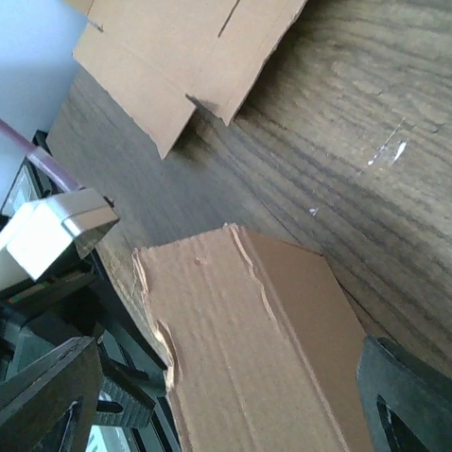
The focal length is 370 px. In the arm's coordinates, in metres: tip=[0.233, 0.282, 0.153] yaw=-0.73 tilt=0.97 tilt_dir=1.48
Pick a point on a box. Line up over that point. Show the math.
Box: at (253, 349)
Going straight down, the gripper lands at: (401, 345)
Offset right in the image ≈ -0.021 m
Offset up in the image ≈ 0.000 m
Image right, in the arm's axes = (cos(yaw), sin(yaw)) = (cos(-0.73), sin(-0.73)) = (0.745, -0.667)
Image up, in the arm's axes = (-sin(yaw), cos(yaw)) = (0.667, 0.745)
Move = offset right · image right + offset up · image up = -0.021 · (0.745, -0.667) + 0.000 · (0.667, 0.745) = (-0.016, 0.014) m
Goal = tip + move = (0.233, 0.282) + (-0.016, 0.014) = (0.217, 0.296) m
Distance to move = √((-0.016)² + 0.014²) = 0.021 m
Already lined up (within 0.02 m)? 0.021 ≥ 0.02, so no
